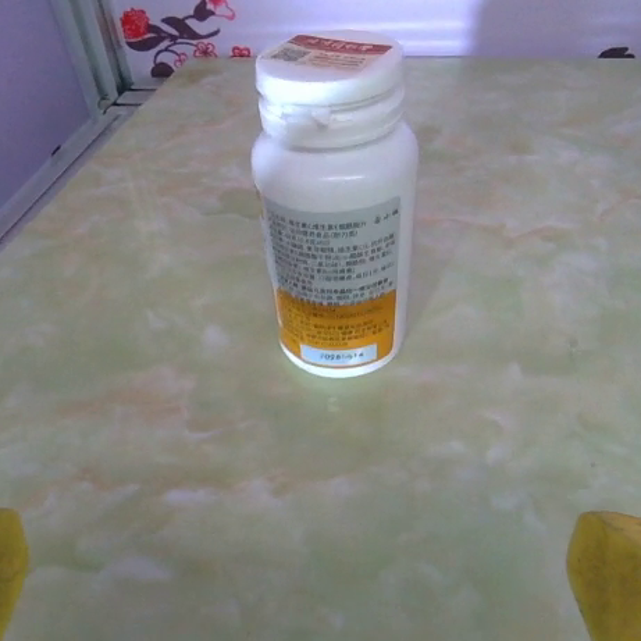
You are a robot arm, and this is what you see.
### how much do we shift the wrist sideways to center the fingers on the small white bottle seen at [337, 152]
Use mm.
10 millimetres right

### By how much should the gripper move forward to bring its tips level with the marble, in mm?
roughly 54 millimetres

### how far to strafe and how far to raise or lower to aim at the marble
Use mm.
20 millimetres left, 59 millimetres down

### In the direction the gripper is pointing, how far off is the small white bottle, in mm?
roughly 80 millimetres

